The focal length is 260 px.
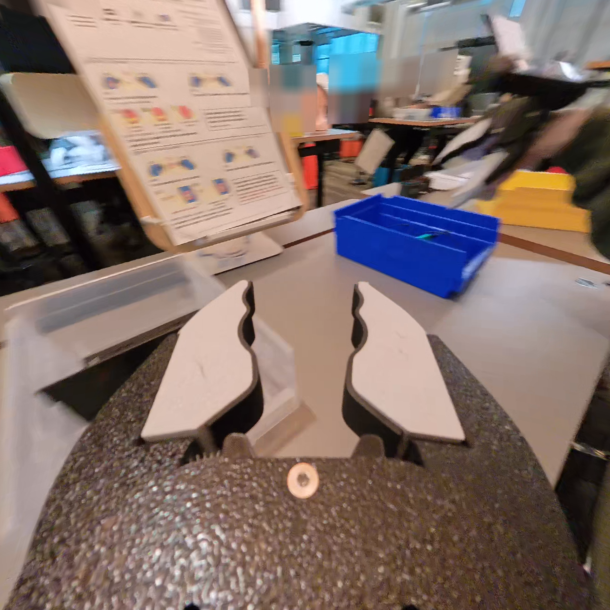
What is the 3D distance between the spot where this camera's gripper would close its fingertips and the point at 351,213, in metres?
0.527

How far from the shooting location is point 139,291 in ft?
1.302

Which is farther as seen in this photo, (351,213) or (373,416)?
(351,213)

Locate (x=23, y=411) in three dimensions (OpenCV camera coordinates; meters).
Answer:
(-0.236, 0.089, 0.214)

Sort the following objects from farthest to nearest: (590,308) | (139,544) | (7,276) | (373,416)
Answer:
(7,276) → (590,308) → (373,416) → (139,544)

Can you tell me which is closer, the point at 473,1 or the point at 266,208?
the point at 266,208

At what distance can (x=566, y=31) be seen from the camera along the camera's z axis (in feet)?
14.360

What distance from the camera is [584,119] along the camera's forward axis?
318mm

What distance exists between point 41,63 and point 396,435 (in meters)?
1.750

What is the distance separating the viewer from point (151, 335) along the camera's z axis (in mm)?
375

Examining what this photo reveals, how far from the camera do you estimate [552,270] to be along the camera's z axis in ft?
1.837

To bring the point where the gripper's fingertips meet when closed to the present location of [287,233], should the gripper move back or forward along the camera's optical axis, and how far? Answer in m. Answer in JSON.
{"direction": "forward", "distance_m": 0.580}

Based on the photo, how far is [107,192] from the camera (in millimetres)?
1419

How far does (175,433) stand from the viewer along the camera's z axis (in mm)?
61

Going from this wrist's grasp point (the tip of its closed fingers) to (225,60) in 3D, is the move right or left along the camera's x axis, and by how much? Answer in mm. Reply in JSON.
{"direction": "left", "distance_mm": 148}

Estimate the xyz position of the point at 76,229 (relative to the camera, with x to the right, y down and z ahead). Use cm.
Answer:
(-60.4, -20.0, 67.8)

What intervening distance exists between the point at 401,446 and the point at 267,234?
2.313 ft

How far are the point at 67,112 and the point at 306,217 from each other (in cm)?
127.3

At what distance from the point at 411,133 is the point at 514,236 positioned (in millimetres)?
3296

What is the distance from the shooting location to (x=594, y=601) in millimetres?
202

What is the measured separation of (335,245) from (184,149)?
380 mm

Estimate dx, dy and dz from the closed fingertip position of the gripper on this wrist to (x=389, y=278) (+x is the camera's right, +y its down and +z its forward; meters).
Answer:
(0.180, -0.045, 0.397)

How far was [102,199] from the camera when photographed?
1413mm

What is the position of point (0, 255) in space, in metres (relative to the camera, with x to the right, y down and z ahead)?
(-1.481, -0.240, 1.244)

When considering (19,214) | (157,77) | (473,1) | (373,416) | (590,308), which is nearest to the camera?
(373,416)

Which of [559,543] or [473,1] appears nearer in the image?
[559,543]

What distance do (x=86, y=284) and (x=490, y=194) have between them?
60.1 centimetres
